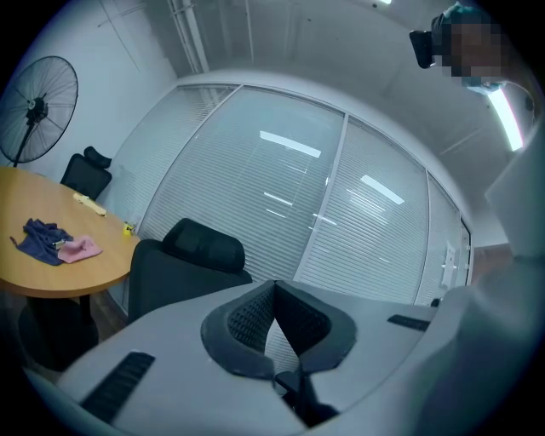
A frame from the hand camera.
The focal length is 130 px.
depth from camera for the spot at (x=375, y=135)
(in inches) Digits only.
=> 34.5
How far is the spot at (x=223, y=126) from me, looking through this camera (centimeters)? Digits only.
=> 83.2
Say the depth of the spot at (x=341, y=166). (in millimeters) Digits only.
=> 788
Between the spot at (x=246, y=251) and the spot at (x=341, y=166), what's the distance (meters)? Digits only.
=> 0.821
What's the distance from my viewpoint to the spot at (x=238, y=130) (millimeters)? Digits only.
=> 828
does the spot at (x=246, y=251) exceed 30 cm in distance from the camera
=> Yes.
